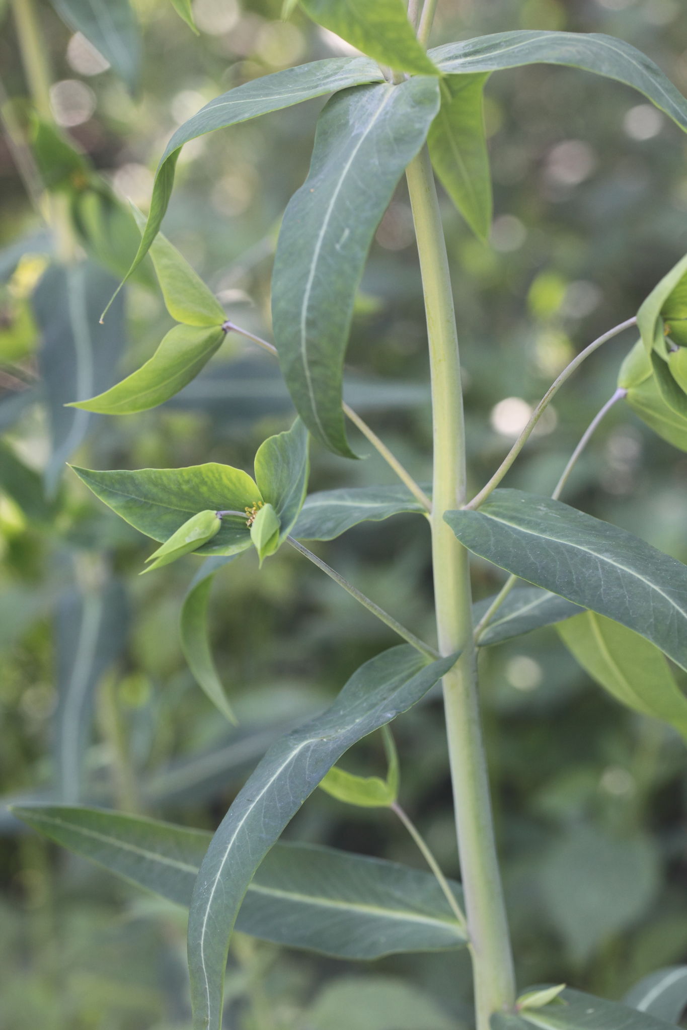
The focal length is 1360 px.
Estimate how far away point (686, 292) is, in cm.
24.2
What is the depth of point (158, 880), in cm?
30.7
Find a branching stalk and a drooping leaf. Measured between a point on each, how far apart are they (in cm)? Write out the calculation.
Branching stalk: pixel (543, 408), depth ~ 26.2 cm
Drooping leaf: pixel (276, 889), depth ~ 31.2 cm
Gap in the image plane ~ 11.9 cm
Depth gap = 31.2 - 26.2 = 5.0 cm
Distance = sqrt(gap in the image plane**2 + depth gap**2) = sqrt(11.9**2 + 5.0**2) = 12.9 cm
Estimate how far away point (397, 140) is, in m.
0.234
